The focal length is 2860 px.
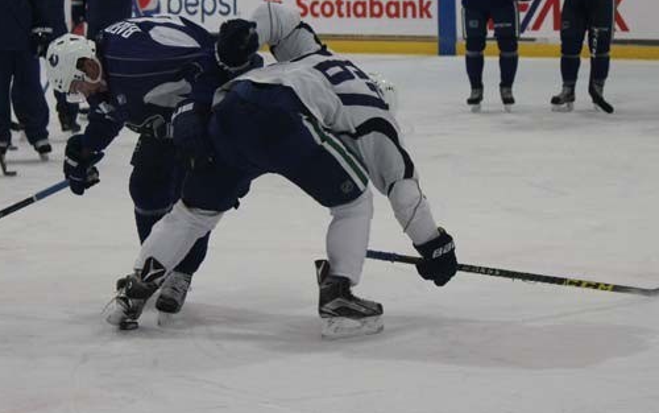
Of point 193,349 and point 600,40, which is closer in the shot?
point 193,349

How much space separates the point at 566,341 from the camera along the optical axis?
7188 millimetres

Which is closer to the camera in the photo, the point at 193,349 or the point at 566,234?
the point at 193,349

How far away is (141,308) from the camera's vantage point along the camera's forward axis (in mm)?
7583

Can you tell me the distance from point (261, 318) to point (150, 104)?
77 centimetres

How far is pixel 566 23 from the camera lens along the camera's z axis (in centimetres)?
1790

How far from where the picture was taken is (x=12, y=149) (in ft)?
50.7

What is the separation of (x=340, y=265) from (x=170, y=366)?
619 millimetres

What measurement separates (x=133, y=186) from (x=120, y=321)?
2.32ft

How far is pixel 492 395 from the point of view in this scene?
6124 mm

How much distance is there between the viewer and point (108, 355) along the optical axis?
23.2 feet

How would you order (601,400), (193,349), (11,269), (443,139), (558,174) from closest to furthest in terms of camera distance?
(601,400)
(193,349)
(11,269)
(558,174)
(443,139)

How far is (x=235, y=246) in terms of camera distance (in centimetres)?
1001

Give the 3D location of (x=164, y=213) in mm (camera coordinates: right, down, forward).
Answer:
(-477, 19, 8254)

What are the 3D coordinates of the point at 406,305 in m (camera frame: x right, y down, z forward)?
(0.22, 0.28, 8.10)

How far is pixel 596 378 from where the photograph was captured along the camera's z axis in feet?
21.0

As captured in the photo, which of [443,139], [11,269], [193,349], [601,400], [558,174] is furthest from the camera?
[443,139]

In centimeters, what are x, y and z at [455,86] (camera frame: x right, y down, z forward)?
(93, -89, 2126)

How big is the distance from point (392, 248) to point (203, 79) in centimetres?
273

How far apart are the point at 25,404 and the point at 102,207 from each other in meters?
5.61

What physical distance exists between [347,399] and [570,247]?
12.0 feet

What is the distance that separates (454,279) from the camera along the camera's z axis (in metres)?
8.72

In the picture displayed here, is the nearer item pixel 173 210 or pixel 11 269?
pixel 173 210
